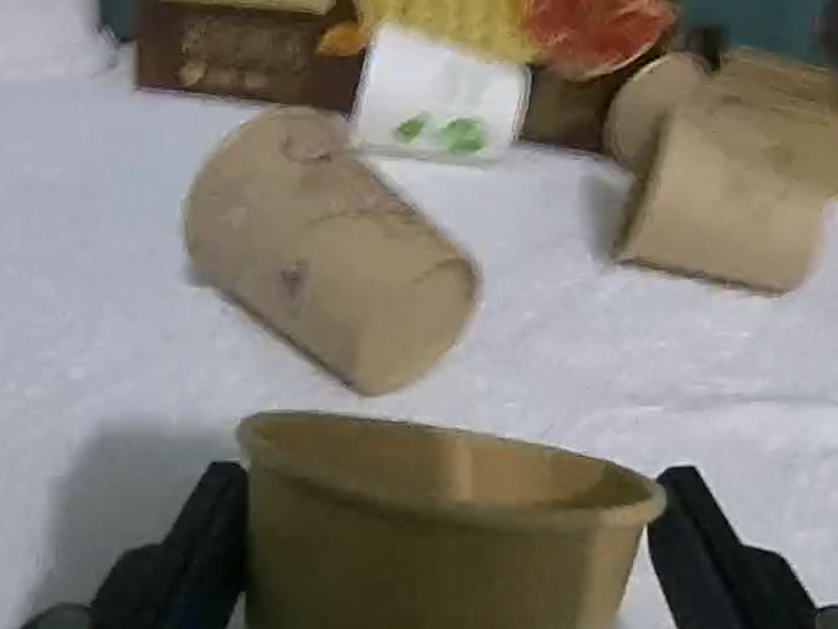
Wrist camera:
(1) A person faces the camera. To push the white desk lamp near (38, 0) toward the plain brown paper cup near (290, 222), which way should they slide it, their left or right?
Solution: Left.
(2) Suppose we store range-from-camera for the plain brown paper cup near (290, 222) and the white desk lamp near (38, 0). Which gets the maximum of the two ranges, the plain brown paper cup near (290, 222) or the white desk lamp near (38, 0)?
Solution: The white desk lamp.
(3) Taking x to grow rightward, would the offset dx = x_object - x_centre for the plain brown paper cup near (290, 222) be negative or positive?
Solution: Negative.
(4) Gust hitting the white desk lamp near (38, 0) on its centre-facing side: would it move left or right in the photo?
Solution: Left.
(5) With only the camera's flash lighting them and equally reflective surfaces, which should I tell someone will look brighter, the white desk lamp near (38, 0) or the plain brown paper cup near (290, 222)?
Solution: The plain brown paper cup.
